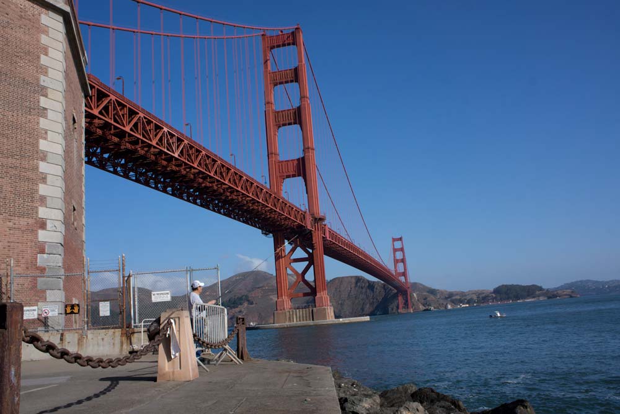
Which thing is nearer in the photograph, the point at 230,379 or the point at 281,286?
the point at 230,379

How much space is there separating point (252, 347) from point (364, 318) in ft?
120

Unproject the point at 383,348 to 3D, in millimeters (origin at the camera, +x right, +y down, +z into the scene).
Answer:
(3374, 6493, 23797)

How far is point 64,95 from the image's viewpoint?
38.3ft

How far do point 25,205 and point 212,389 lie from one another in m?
6.88

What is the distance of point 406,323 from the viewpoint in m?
56.5

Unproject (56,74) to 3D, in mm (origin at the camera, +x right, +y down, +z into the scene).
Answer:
(-5595, -2917, 11445)

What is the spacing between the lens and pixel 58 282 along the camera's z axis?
10.6 m

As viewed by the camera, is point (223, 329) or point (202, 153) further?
point (202, 153)

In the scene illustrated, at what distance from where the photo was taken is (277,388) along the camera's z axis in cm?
563

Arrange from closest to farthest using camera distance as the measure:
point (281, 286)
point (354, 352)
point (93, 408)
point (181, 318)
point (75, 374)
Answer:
point (93, 408), point (181, 318), point (75, 374), point (354, 352), point (281, 286)

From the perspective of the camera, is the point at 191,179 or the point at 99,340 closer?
the point at 99,340

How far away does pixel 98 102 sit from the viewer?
22.3 meters

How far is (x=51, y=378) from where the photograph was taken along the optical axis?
7.09 meters

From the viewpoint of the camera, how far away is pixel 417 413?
758 cm

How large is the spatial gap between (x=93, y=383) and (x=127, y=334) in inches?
198

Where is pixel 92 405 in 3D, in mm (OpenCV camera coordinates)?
(-2032, 1850, 4832)

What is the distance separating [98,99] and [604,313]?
4292 centimetres

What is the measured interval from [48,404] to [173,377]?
1599mm

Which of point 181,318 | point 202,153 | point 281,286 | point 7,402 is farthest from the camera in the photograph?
point 281,286

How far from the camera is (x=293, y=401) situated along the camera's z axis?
15.8ft

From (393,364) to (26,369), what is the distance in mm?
12196

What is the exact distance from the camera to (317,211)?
162ft
